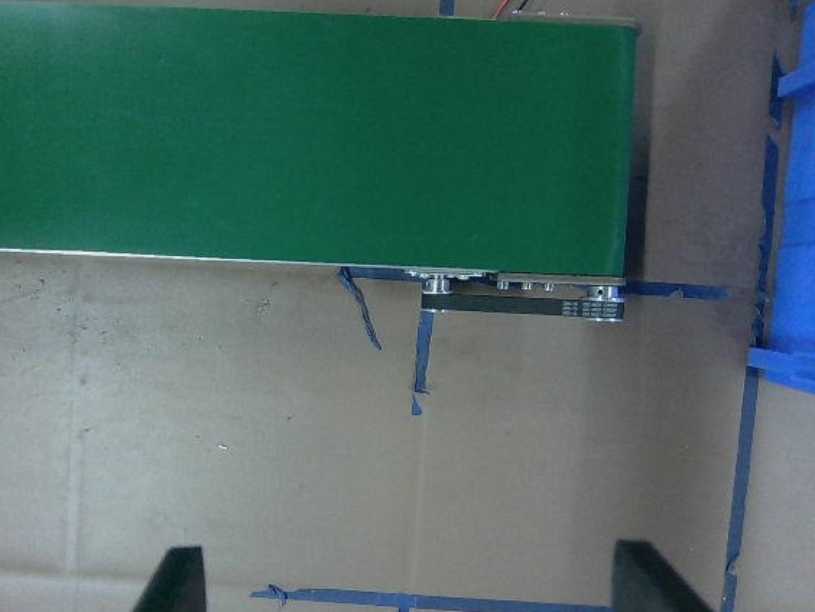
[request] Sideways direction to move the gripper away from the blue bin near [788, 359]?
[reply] left
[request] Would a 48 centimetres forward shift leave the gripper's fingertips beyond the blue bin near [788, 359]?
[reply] yep
